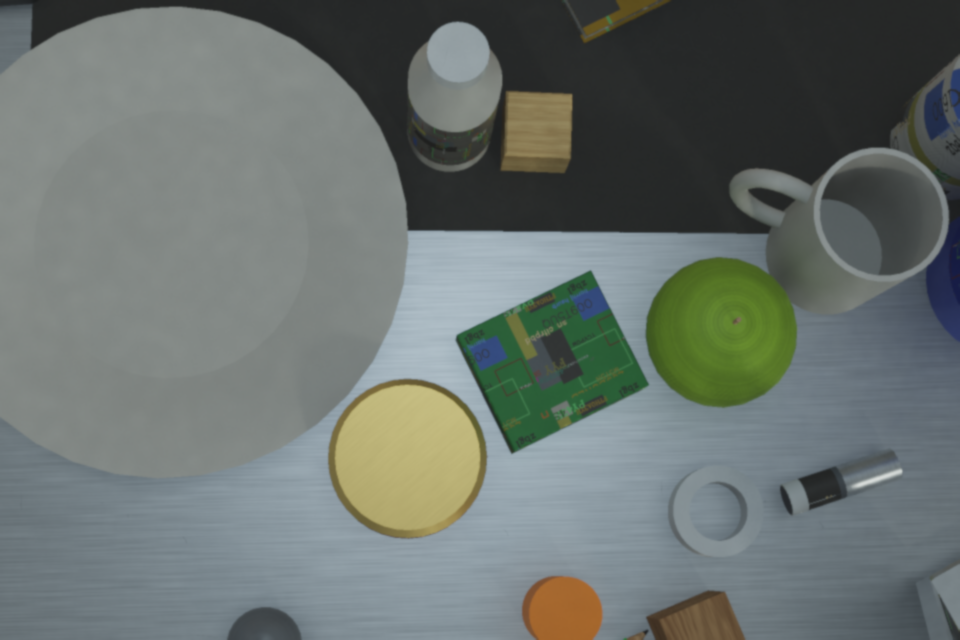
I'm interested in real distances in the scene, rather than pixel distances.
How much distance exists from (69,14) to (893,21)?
1.558 ft

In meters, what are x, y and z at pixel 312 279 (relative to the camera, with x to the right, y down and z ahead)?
(-0.093, -0.023, 0.921)

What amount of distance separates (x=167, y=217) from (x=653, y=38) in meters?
0.296

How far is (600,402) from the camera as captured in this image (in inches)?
35.41

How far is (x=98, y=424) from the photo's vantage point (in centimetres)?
89.6

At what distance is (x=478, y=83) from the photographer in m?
0.816

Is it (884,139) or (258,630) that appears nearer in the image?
(258,630)

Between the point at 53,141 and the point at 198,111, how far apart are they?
82 millimetres

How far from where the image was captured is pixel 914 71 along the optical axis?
96.1 centimetres

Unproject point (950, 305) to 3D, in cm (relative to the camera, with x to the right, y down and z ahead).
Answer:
(25.9, -0.8, 91.4)

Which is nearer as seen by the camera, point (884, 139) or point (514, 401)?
point (514, 401)

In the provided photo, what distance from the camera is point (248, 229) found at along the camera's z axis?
925 millimetres

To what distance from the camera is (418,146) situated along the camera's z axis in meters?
0.914

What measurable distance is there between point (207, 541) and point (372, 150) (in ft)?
0.766

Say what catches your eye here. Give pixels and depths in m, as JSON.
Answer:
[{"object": "box", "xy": [551, 361], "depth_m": 0.901}, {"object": "bottle", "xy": [453, 98], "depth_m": 0.820}]

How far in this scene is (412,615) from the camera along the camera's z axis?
90.3cm

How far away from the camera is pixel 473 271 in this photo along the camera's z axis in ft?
3.059
